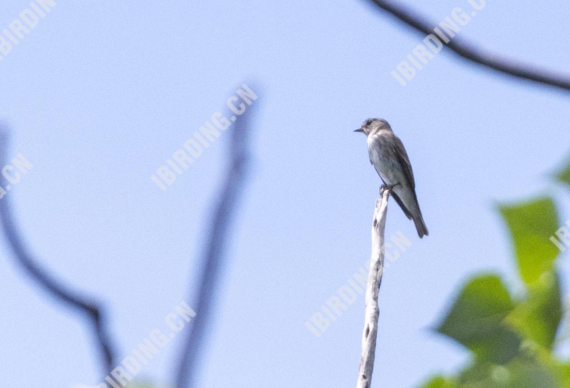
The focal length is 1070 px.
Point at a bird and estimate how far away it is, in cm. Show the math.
Location: (393, 169)
Edge pixels: (370, 119), (424, 235)
Apparent size = √((424 − 370)² + (235 − 119)²) = 128 px
True size ≈ 13.0 cm
Distance from the camera = focal length × true size / apparent size = 1070 × 13.0 / 128 = 108.7 cm
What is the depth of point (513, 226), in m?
0.44
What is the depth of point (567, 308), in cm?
43.5
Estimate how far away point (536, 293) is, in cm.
43.7
